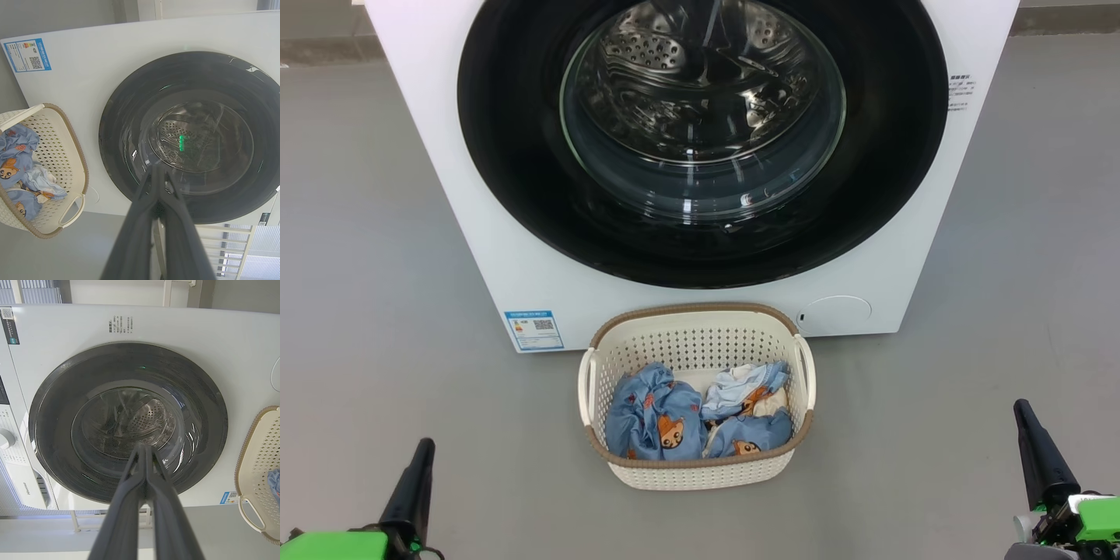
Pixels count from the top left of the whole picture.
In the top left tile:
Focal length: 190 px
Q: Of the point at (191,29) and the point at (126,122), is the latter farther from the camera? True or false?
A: True
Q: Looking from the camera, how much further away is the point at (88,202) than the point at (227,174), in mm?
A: 184
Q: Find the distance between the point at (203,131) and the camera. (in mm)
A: 501
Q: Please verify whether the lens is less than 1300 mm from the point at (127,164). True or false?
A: True
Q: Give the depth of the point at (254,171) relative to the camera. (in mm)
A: 461
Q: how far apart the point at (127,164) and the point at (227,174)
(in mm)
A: 278
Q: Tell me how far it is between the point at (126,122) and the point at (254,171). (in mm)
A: 343
